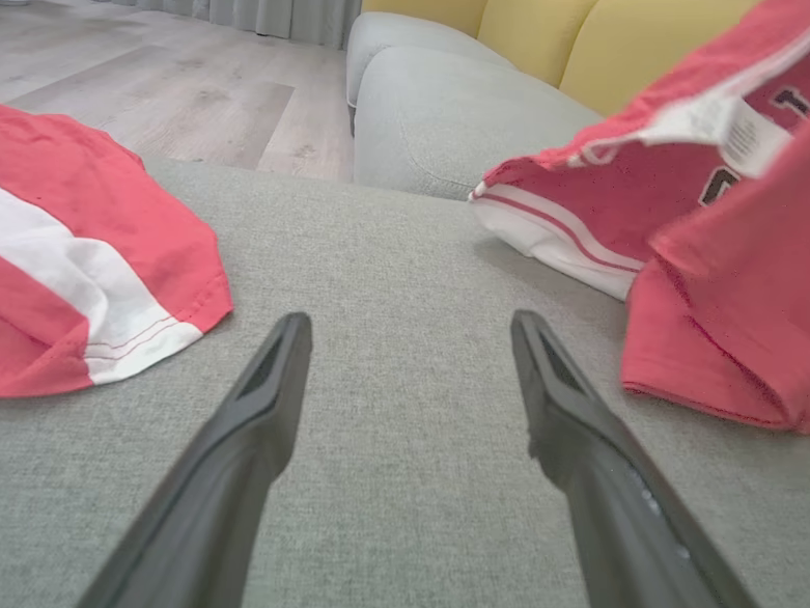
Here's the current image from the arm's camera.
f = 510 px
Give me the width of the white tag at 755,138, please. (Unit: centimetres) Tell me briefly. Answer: I'd estimate 2.4 cm.
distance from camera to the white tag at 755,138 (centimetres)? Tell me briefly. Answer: Roughly 21.9 cm.
